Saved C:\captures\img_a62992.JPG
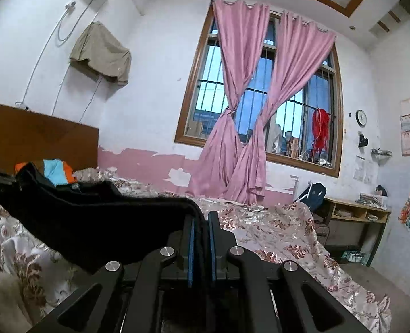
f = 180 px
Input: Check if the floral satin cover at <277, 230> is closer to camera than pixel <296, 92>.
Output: yes
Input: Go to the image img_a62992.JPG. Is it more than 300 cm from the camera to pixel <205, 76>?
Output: no
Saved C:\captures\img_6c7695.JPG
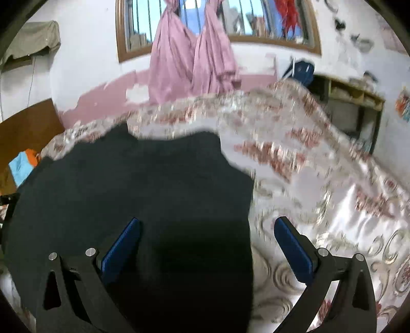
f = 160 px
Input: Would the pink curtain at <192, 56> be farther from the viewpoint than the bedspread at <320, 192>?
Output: yes
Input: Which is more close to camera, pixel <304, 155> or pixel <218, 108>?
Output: pixel <304, 155>
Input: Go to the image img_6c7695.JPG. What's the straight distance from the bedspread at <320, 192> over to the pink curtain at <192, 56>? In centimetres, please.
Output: 112
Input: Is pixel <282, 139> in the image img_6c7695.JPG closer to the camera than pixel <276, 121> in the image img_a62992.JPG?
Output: yes
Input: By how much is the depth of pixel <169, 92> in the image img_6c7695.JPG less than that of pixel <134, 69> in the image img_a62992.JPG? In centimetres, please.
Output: 63
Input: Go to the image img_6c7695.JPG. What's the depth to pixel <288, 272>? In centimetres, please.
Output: 11
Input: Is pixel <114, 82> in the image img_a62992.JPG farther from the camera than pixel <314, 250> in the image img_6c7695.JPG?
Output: yes
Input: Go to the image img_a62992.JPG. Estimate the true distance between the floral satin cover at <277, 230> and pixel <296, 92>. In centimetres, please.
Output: 134
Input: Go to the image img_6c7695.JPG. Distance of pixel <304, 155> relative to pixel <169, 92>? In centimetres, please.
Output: 102
